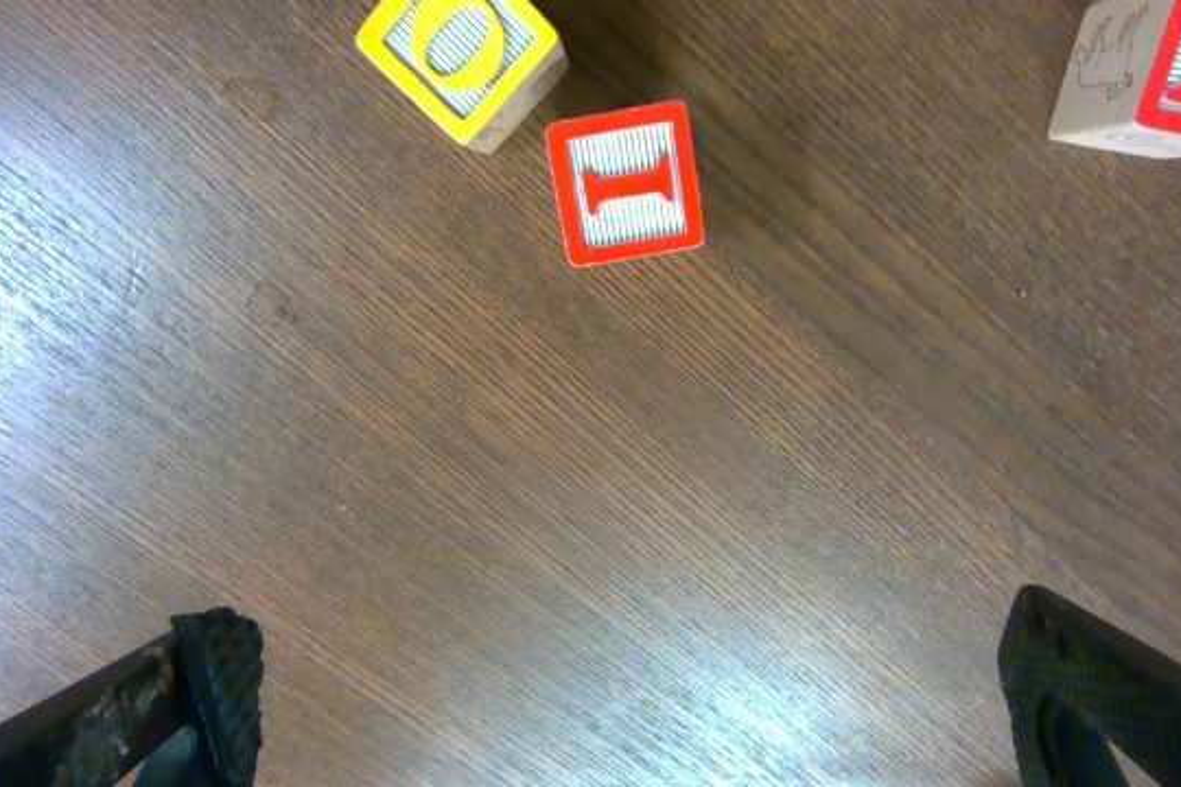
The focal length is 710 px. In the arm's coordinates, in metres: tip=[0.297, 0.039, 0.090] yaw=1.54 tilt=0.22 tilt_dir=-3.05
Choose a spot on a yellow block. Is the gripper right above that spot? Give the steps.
Yellow block: pixel (469, 53)
Where the gripper would land: (615, 431)
Error right in the picture ≈ -0.030 m
Error up in the picture ≈ 0.089 m
Picture right, in the arm's axes = (cos(yaw), sin(yaw)) = (cos(1.54), sin(1.54)) = (0.031, 1.000)
Picture up, in the arm's axes = (-sin(yaw), cos(yaw)) = (-1.000, 0.031)
Move = error right × picture right + error up × picture up = -0.030 × (0.031, 1.000) + 0.089 × (-1.000, 0.031) = (-0.090, -0.027) m
New position = tip + move = (0.297, 0.039) + (-0.090, -0.027) = (0.207, 0.012) m
Length of the move = √((-0.090)² + (-0.027)²) = 0.094 m
Lined up (within 0.02 m)? 0.094 ≥ 0.02, so no
